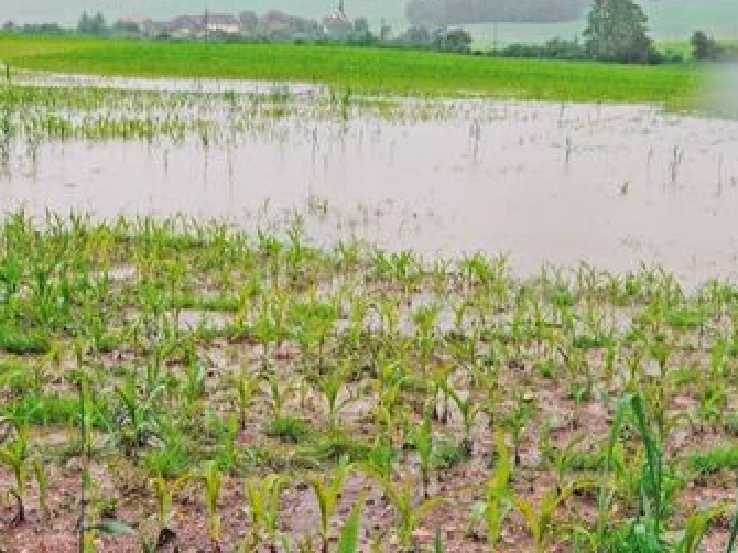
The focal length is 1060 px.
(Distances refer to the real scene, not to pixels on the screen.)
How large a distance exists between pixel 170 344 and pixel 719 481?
2.07m

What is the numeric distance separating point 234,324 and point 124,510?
5.34ft

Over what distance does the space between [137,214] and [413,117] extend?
27.2 feet

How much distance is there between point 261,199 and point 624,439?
5.05 metres

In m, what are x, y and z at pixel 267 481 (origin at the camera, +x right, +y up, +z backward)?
(-0.25, -0.51, -2.75)

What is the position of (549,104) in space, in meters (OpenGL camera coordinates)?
(3.30, 3.14, -19.05)

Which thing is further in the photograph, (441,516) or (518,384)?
(518,384)

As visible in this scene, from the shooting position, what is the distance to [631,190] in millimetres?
8863

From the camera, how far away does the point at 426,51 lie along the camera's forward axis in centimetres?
4373

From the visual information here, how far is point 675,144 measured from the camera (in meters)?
12.6

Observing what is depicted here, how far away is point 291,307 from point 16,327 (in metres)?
1.12

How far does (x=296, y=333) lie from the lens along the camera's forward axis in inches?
170

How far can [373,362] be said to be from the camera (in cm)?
408

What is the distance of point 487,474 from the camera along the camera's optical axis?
3.10 meters

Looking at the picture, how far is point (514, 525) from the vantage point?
279 cm

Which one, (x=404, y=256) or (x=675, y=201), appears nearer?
(x=404, y=256)

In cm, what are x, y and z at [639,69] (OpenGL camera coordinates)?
(930, 711, -3543)

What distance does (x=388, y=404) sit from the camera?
3.53m

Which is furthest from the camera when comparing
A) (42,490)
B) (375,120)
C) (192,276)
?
(375,120)

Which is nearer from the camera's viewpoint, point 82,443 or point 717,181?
point 82,443

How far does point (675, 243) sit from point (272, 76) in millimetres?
18463

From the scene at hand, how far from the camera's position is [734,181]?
946 cm

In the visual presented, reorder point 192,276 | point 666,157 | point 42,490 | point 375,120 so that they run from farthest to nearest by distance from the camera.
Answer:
point 375,120
point 666,157
point 192,276
point 42,490
